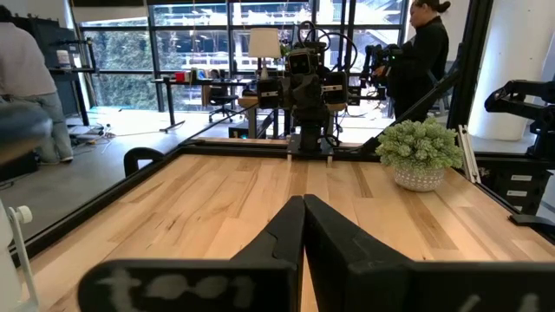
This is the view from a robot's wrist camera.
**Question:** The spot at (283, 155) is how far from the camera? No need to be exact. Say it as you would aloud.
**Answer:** Seventy-eight centimetres

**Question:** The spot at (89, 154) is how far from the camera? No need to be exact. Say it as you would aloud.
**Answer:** Three hundred thirty-five centimetres

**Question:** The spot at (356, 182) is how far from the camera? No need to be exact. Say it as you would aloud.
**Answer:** Sixty-two centimetres

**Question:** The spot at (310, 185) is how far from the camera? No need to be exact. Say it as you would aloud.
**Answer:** Sixty-one centimetres

